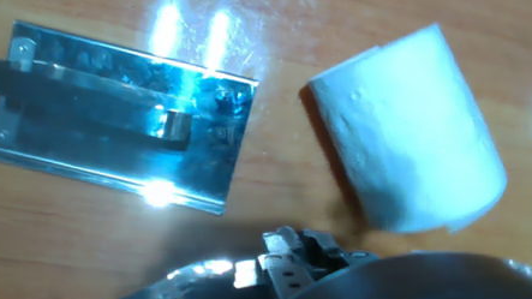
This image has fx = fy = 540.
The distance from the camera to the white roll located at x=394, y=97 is 12.7 in.
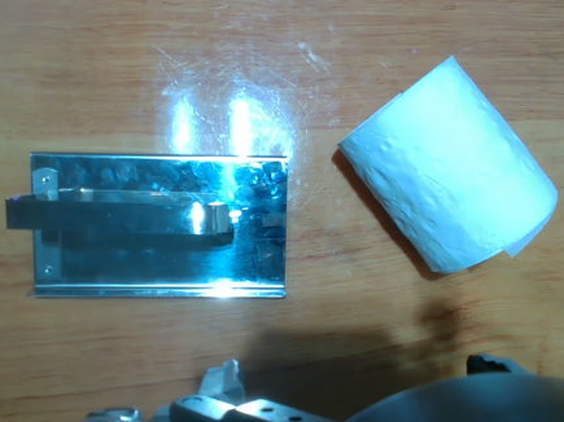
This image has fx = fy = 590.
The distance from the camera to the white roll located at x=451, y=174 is 13.4 in.
